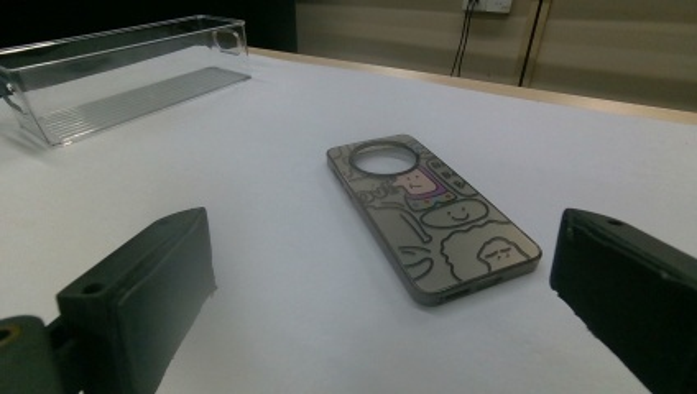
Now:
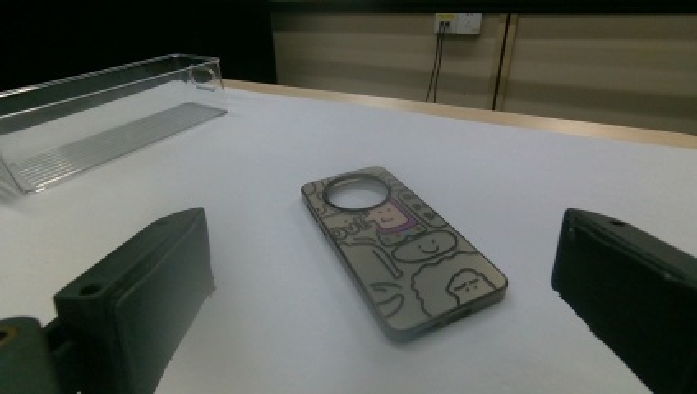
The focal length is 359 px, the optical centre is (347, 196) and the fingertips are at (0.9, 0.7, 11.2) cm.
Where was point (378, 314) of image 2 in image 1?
[406, 276]
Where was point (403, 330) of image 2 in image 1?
[432, 293]
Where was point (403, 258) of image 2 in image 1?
[432, 224]
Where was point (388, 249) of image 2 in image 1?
[417, 214]
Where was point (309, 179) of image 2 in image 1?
[335, 144]
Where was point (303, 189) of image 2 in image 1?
[328, 153]
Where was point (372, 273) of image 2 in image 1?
[400, 236]
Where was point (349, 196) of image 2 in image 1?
[376, 161]
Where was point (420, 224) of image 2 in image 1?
[449, 191]
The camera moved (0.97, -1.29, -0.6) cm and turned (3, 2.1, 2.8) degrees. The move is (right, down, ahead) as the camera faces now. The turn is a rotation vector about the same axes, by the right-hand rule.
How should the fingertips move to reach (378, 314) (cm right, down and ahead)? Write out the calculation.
In image 1: (406, 276)
Lens distortion: small
Corrected for the turn = (406, 276) rotated by (-3, -2.1, -2.8) degrees = (398, 293)
Disparity in y = 293 - 314 = -21 px
Pixels from centre = 293 - 196 = 97 px
Depth = (focal length · move down - pixels from centre · move ahead) / disparity = (359 · (-1.29) - 97 · (-0.6)) / (-21) = (-463.11 - (-58.2)) / (-21) = -404.91 / (-21) = 19.3 cm
Right of the camera = (x - centre x) · depth / focal length = (378 - 347) · 19.3 / 359 = 1.7 cm
Down from the camera = (y - centre y) · depth / focal length = (314 - 196) · 19.3 / 359 = 6.3 cm
Offset = (right, down, depth) - fingertips = (1.7, 6.3, 19.3) - (0.9, 0.7, 11.2) = (0.8, 5.6, 8.1) cm
Would the fingertips close on that exact spot? no
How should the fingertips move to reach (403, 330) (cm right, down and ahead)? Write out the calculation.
In image 1: (432, 293)
Lens distortion: small
Corrected for the turn = (432, 293) rotated by (-3, -2.1, -2.8) degrees = (425, 309)
Disparity in x = 425 - 403 = 22 px
Pixels from centre = 425 - 347 = 78 px
Depth = (focal length · move right - pixels from centre · move ahead) / disparity = (359 · 0.97 - 78 · (-0.6)) / 22 = (348.23 - (-46.8)) / 22 = 395.03 / 22 = 18.0 cm
Right of the camera = (x - centre x) · depth / focal length = (403 - 347) · 18.0 / 359 = 2.8 cm
Down from the camera = (y - centre y) · depth / focal length = (330 - 196) · 18.0 / 359 = 6.7 cm
Offset = (right, down, depth) - fingertips = (2.8, 6.7, 18.0) - (0.9, 0.7, 11.2) = (1.9, 6.0, 6.8) cm
Would the fingertips close on that exact spot? no
